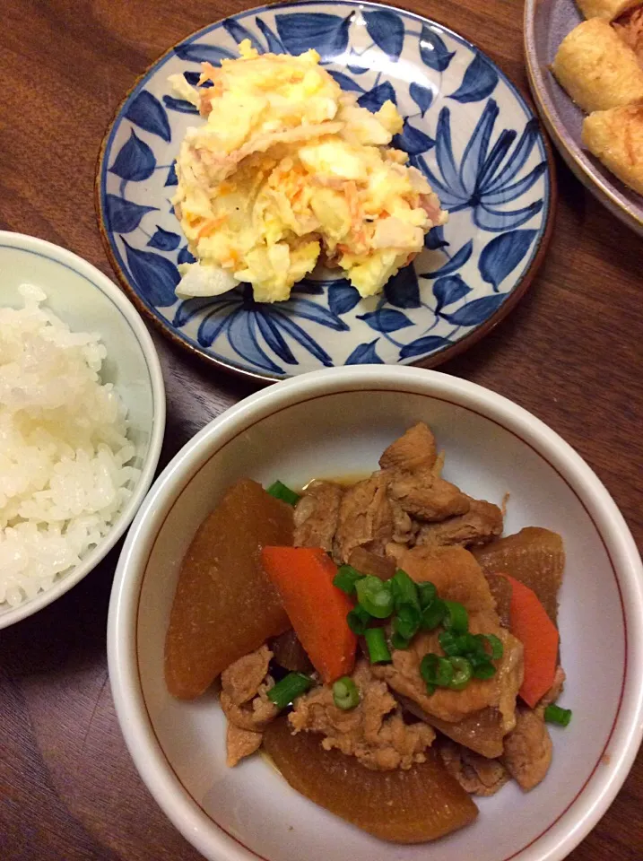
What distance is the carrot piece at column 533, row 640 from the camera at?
approximately 27.3cm
